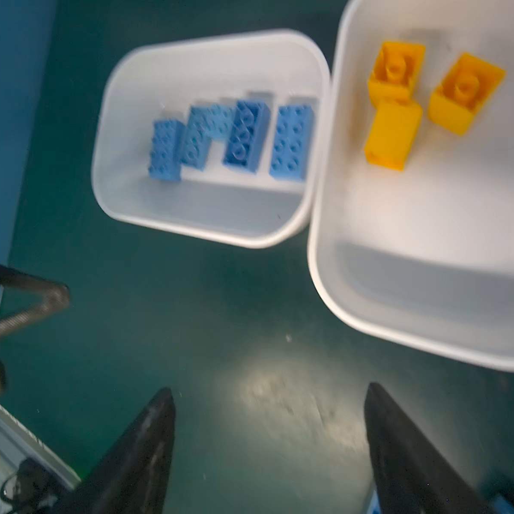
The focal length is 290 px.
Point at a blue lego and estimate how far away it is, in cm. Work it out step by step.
Pixel: (251, 120)
Edge pixels: (230, 130), (264, 139)
Apparent size = sqrt((264 - 230)^2 + (139 - 130)^2) = 35 px
Physical size ≈ 3.7 cm
Depth = focal length * physical size / apparent size = 290 * 3.7 / 35 = 30.7 cm
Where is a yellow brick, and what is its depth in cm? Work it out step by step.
Pixel: (396, 120)
Edge pixels: (371, 125), (413, 139)
Apparent size = sqrt((413 - 371)^2 + (139 - 125)^2) = 44 px
Physical size ≈ 3.2 cm
Depth = focal length * physical size / apparent size = 290 * 3.2 / 44 = 21.1 cm
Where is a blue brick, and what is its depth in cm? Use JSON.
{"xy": [168, 129], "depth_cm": 32.6}
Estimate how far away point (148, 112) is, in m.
0.344
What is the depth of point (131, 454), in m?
0.066
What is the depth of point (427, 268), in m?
0.231
